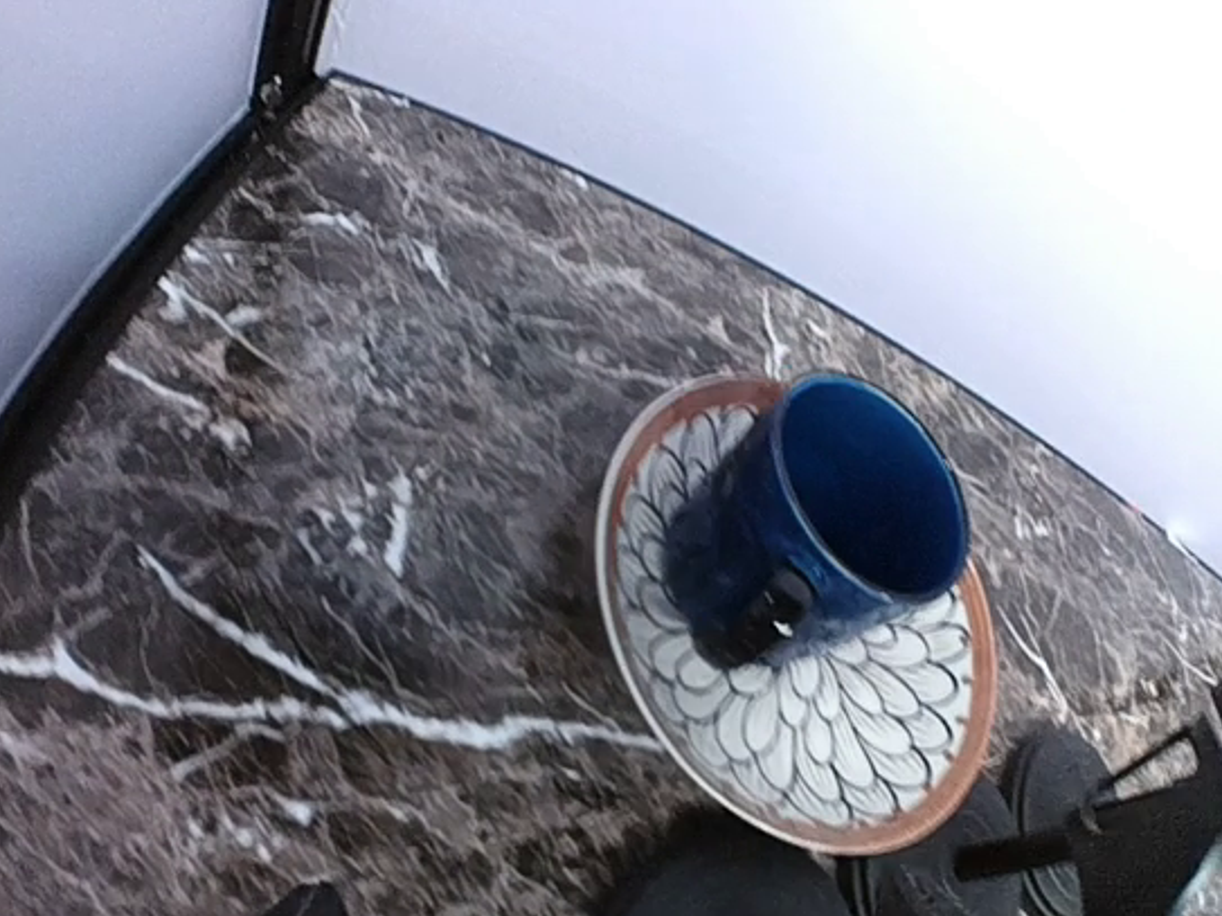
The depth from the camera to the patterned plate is 30 cm.
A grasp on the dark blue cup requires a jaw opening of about 7 cm.
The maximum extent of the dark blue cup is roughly 12 cm.
